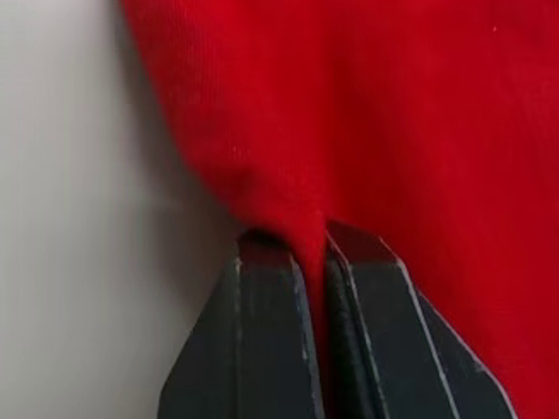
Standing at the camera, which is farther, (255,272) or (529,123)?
(529,123)

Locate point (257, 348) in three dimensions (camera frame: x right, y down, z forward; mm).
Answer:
(-2, 13, 65)

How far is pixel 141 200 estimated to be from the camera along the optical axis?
10.9 cm

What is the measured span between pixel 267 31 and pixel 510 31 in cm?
6.8

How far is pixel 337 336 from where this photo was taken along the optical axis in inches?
2.82

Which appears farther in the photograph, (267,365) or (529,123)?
(529,123)

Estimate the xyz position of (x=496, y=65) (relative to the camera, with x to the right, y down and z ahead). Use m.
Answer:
(0.048, -0.032, 0.152)

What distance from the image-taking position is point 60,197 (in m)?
0.10

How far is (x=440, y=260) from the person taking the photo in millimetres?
108

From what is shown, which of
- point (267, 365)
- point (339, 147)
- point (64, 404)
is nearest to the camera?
point (267, 365)

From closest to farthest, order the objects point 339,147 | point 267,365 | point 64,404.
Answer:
point 267,365, point 64,404, point 339,147

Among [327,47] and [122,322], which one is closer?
[122,322]

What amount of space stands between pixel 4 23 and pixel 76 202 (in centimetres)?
3.8

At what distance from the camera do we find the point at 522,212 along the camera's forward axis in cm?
12.9

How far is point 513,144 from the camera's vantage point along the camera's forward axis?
0.459 feet

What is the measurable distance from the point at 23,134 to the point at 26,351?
36mm

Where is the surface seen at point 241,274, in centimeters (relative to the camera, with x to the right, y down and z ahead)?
(-0.4, 0.7, 7.2)

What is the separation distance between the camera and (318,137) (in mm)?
117

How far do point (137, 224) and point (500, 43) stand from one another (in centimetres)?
9.7

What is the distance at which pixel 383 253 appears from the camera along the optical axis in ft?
0.26

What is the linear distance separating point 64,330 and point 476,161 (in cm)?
8.0

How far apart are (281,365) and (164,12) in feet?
0.23

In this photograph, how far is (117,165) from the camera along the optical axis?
0.362 feet
